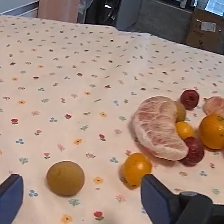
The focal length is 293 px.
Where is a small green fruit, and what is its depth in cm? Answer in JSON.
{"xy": [65, 177], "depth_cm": 18.4}
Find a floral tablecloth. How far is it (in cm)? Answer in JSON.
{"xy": [28, 85], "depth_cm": 28.6}
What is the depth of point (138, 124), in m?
0.24
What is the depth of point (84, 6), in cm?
159.2
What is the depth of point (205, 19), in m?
2.28
